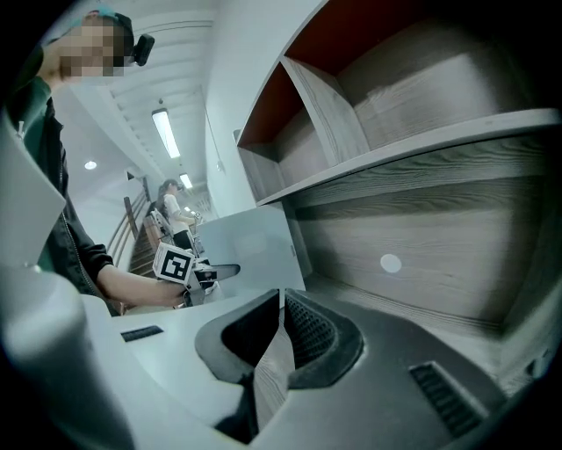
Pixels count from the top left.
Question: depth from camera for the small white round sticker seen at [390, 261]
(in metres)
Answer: 0.253 m.

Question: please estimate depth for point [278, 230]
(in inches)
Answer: 14.6 in.

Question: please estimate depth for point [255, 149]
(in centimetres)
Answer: 42.3 cm.

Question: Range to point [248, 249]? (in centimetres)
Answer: 33.9 cm.

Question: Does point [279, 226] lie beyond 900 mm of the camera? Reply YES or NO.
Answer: NO.

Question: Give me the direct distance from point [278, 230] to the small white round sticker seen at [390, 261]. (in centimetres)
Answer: 29.4 cm.

